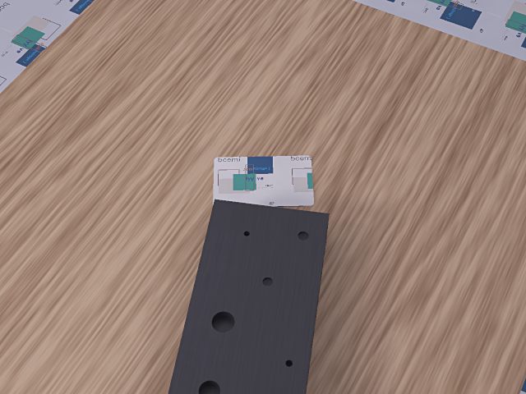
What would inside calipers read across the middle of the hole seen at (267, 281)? ~0.008m
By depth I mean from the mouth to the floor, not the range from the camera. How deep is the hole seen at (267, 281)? ~0.003m
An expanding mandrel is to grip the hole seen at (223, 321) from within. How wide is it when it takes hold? ~0.017m
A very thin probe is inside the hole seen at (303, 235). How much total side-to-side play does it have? ~0.008m
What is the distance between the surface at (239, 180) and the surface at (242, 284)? ~0.127m
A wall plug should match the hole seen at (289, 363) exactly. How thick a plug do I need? ~0.005m
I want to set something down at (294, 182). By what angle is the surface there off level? ~0 degrees
